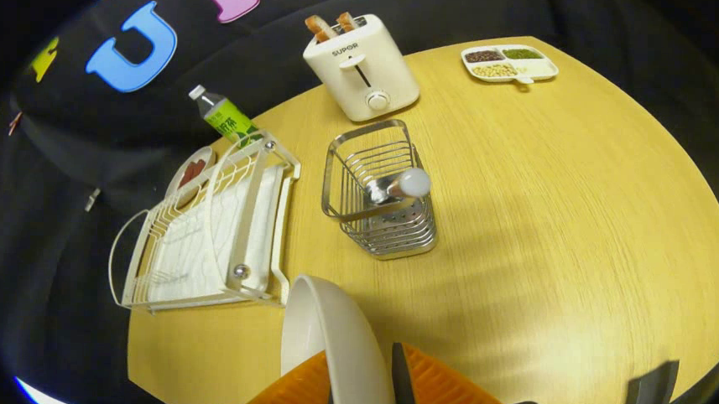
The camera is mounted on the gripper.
From where this photo was taken, how far away is pixel [486, 83]?
=> The depth is 384 millimeters.
From this vantage point, how far off is the green-labelled bottle located at [223, 116]?
=> The green-labelled bottle located at [223, 116] sits about 447 millimeters away.
What is the Euclidean distance between the wooden table located at [550, 204] and the white toaster located at [360, 69]?
=> Estimated: 301 millimeters.
What depth does the camera see the divided snack tray located at [509, 63] at?
=> 364 millimeters.
Work out how far the wooden table located at [550, 204] is from the camera's viewpoint.
=> About 224 millimeters from the camera.
Tell me the distance from the camera to the white toaster located at [360, 69].
=> About 337 millimeters.
What depth does the camera see pixel [168, 282] at?
=> Close to 413 millimeters.
